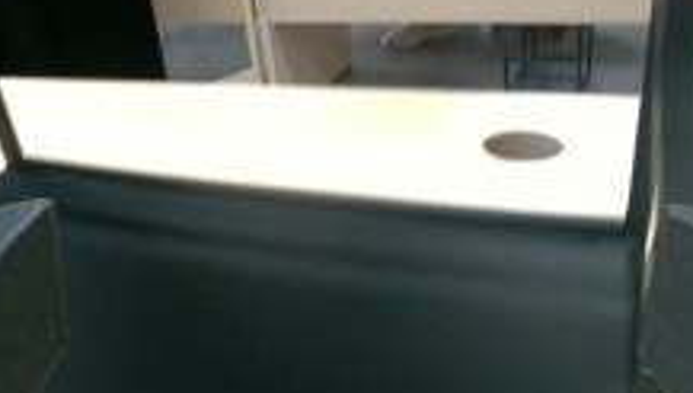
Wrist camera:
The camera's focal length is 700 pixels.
[INFO] closer to camera (the spot at pixel (573, 11) vs the spot at pixel (209, 164)): The spot at pixel (209, 164)
[INFO] distance from camera to the spot at pixel (39, 170): 280 mm
[INFO] the spot at pixel (608, 385) camera depth: 161 mm
[INFO] distance from camera to the spot at pixel (381, 154): 286 mm
[INFO] viewer distance to the spot at pixel (324, 375): 170 mm
[INFO] camera-to-spot at pixel (432, 158) distance: 279 mm
[INFO] 3D dist the spot at pixel (324, 375) to the spot at pixel (573, 11): 854 mm
